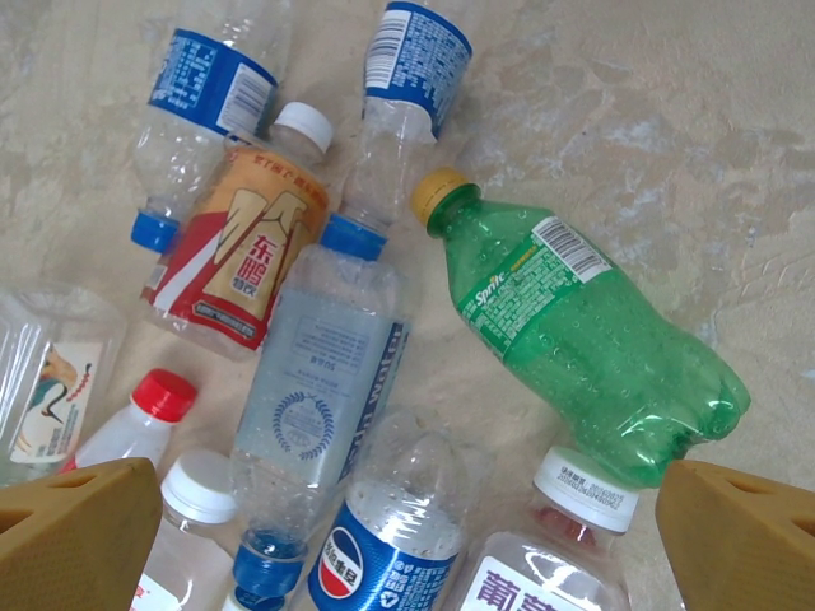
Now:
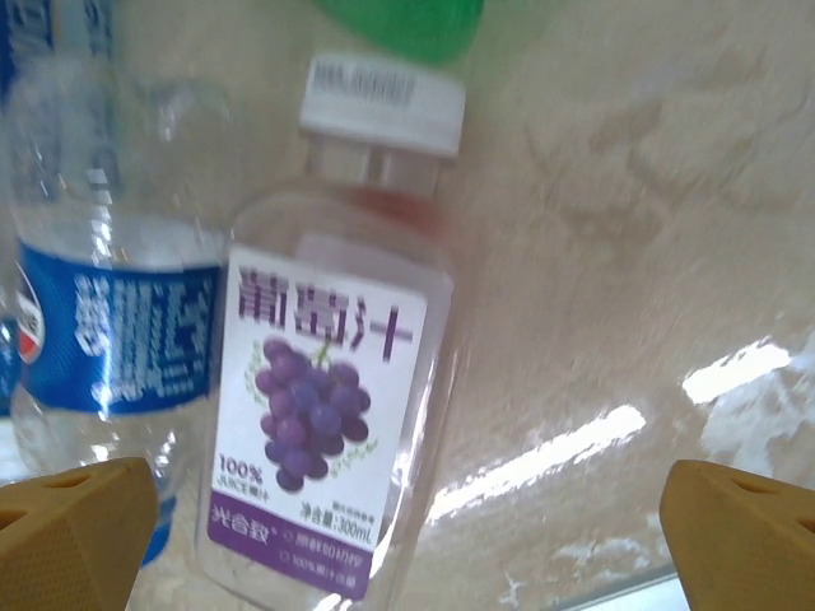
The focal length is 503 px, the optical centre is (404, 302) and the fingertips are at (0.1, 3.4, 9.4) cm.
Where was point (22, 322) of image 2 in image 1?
[337, 569]
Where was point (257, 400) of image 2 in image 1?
out of view
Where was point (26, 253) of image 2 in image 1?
[357, 526]
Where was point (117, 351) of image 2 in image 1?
[400, 607]
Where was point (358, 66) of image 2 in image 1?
[593, 482]
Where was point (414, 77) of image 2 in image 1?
[622, 495]
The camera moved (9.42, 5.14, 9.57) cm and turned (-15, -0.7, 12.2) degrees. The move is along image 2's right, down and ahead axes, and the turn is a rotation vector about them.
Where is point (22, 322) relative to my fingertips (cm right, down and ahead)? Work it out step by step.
Same point in image 1: (337, 569)
Lens distortion: small
Without the rotation = (337, 569) rotated by (15, 0.7, -12.2) degrees = (389, 425)
Shift in x = 389 - 22 = 367 px
Pixels from centre = 389 - 404 = -15 px
Depth = (focal length * move right - pixels from centre * move ahead) / shift = (503 * 9.42 - (-15) * 9.57) / 367 = (4738.26 - (-143.55)) / 367 = 4881.81 / 367 = 13.3 cm
Right of the camera = (x - centre x) * depth / focal length = (22 - 404) * 13.3 / 503 = -10.1 cm
Down from the camera = (y - centre y) * depth / focal length = (322 - 302) * 13.3 / 503 = 0.5 cm
Offset = (right, down, depth) - fingertips = (-10.1, 0.5, 13.3) - (0.1, 3.4, 9.4) = (-10.2, -2.9, 3.9) cm
Between the fingers? no
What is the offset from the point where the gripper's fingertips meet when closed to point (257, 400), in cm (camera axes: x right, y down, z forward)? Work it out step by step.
Same point in image 1: out of view, so can't triangulate
Estimated depth: about 13.6 cm
Right of the camera = (x - centre x) * depth / focal length = (257 - 404) * 13.6 / 503 = -4.0 cm
Down from the camera = (y - centre y) * depth / focal length = (400 - 302) * 13.6 / 503 = 2.6 cm
Offset = (right, down, depth) - fingertips = (-4.0, 2.6, 13.6) - (0.1, 3.4, 9.4) = (-4.1, -0.8, 4.2) cm
Between the fingers? no
